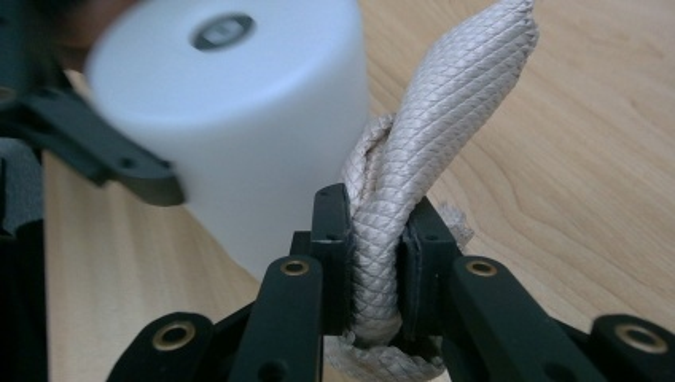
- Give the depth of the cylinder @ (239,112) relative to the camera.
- 8.2 cm.
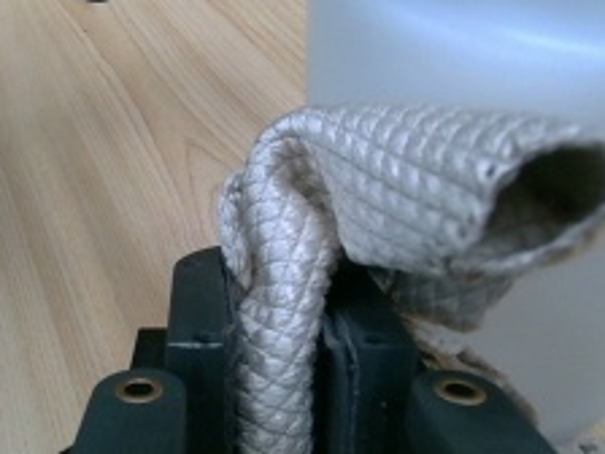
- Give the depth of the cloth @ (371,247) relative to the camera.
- 7.9 cm.
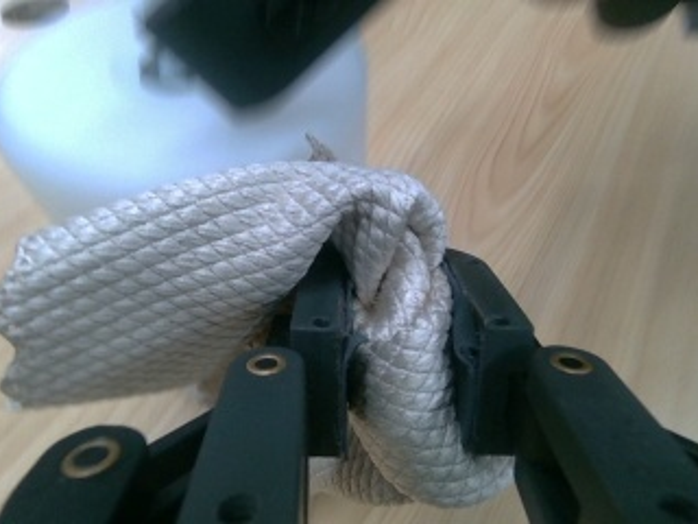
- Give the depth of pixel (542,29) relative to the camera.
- 34.6 cm.
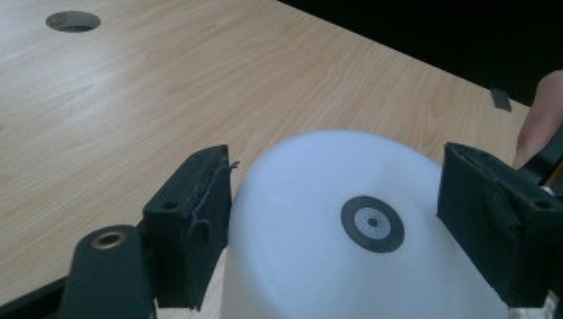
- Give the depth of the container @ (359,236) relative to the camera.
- 8.2 cm.
